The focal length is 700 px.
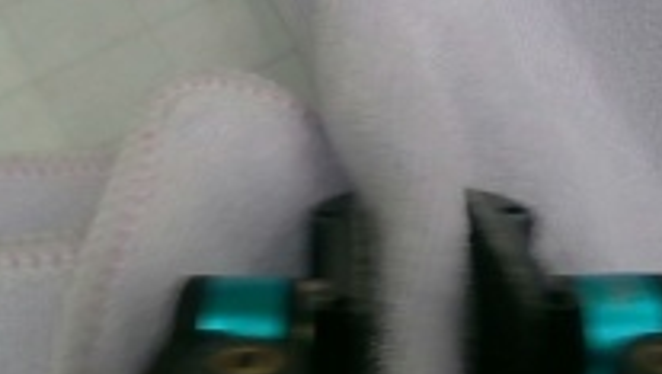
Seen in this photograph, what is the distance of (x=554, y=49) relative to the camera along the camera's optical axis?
11.4 centimetres

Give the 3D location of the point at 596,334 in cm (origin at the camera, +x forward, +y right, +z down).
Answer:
(7.1, 2.8, 1.5)

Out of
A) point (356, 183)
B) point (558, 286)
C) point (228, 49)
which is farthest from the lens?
point (228, 49)

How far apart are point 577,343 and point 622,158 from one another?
0.04 meters

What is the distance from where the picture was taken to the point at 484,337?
0.08 meters

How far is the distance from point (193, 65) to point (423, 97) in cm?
5.8

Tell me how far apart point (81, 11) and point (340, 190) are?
0.243 ft

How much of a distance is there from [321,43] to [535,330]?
0.166ft

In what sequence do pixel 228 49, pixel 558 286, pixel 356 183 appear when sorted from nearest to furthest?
pixel 558 286 < pixel 356 183 < pixel 228 49

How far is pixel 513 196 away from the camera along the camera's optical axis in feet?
0.32

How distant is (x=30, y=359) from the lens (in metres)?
0.09

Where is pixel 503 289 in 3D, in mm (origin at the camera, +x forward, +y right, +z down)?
(79, 20, 12)

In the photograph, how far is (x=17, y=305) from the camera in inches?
3.58

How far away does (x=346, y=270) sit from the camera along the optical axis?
8.1 centimetres

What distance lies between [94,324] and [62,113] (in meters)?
0.06

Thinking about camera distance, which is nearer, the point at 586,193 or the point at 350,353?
the point at 350,353

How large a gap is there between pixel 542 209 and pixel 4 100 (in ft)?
0.32

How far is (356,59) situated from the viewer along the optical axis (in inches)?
3.79

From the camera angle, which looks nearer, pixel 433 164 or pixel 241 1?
pixel 433 164

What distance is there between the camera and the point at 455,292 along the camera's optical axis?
8.7 centimetres

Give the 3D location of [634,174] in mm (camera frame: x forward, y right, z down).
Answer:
(103, 45, -2)

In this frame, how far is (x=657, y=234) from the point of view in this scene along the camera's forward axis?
0.10m
